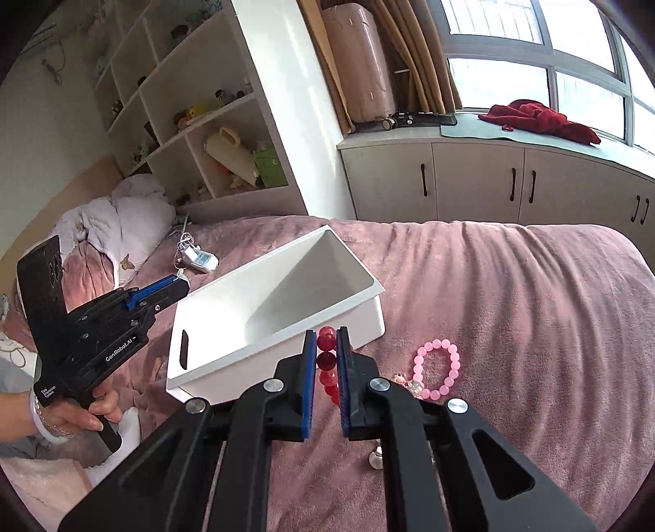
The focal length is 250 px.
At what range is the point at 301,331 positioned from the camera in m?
0.256

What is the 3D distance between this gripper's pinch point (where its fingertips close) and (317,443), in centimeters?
19.2

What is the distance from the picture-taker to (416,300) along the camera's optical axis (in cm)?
35.1

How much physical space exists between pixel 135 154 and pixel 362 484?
160.6 centimetres

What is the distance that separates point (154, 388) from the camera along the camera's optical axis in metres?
0.363

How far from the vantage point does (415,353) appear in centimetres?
29.6

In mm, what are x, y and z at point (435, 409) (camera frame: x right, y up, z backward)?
(36, -45, -69)

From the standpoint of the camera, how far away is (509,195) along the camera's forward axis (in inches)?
28.49

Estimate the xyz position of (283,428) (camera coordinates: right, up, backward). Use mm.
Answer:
(-13, -48, -66)

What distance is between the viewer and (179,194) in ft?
3.342

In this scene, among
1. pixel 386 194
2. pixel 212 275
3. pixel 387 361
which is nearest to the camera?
pixel 387 361

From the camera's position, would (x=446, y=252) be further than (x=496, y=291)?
Yes

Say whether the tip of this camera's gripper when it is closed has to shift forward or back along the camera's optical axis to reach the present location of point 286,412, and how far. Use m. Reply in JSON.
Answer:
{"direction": "back", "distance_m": 0.057}

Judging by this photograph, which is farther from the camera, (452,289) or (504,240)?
(504,240)

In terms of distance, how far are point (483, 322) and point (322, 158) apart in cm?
72.8

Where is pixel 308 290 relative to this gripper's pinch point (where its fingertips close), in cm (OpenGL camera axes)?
(-3.4, 0.5, -31.0)

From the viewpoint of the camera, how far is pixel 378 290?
0.265 meters

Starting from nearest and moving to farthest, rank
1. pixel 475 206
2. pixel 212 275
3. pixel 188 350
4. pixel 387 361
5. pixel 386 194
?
pixel 387 361 → pixel 188 350 → pixel 212 275 → pixel 475 206 → pixel 386 194

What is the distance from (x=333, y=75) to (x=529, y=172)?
2.669 feet

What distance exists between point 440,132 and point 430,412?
97.2cm

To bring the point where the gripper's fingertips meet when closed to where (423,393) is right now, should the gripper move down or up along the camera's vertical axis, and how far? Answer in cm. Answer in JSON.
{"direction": "down", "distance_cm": 10.3}

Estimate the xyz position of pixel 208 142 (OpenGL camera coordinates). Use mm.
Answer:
(-417, 457, -728)

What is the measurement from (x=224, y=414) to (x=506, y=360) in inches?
11.76

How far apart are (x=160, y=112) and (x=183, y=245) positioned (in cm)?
62.1

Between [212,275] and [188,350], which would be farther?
[212,275]

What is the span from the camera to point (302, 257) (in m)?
0.408

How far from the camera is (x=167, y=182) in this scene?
949 millimetres
